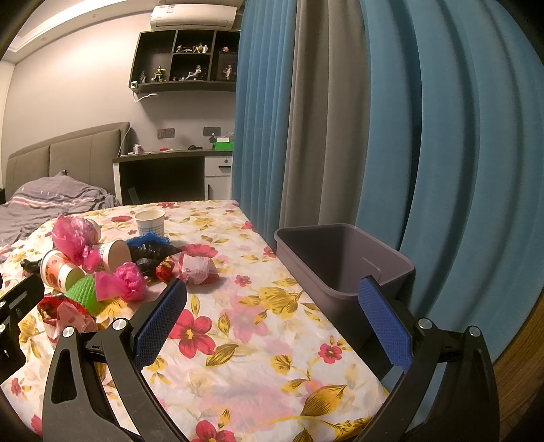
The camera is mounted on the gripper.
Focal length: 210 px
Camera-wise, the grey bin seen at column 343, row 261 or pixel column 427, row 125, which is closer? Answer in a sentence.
In the comparison between the grey bin seen at column 343, row 261 and pixel column 427, row 125, the closer to the camera is pixel column 427, row 125.

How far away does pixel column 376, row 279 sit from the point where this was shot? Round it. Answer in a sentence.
Pixel column 376, row 279 has a depth from the camera of 0.44 m.

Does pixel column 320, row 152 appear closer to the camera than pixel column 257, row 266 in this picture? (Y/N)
N

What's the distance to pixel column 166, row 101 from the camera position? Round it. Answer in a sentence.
Pixel column 166, row 101 lies at roughly 1.61 m from the camera.

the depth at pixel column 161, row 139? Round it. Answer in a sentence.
The scene depth at pixel column 161, row 139 is 1.73 m.

